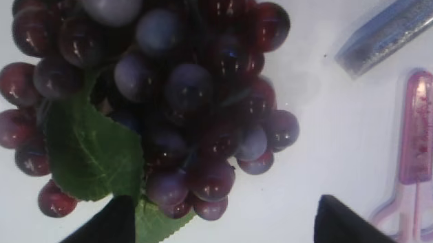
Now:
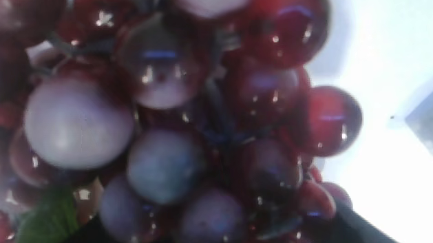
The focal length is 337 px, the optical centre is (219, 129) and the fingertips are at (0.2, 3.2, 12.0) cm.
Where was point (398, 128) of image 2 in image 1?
[330, 64]
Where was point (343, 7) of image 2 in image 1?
out of view
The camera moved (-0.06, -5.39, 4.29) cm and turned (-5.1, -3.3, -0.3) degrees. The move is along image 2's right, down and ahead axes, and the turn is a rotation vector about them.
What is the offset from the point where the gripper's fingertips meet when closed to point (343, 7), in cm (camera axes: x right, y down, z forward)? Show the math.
Same point in image 1: out of view, so can't triangulate
Depth by eye ~ 10.6 cm
Right of the camera = (x - centre x) * depth / focal length = (343 - 219) * 10.6 / 337 = 3.9 cm
Down from the camera = (y - centre y) * depth / focal length = (7 - 129) * 10.6 / 337 = -3.8 cm
From the fingertips = (right, down, depth) - fingertips = (3.9, -3.8, 10.6) - (0.2, 3.2, 12.0) = (3.7, -7.0, -1.4) cm
Between the fingers? no
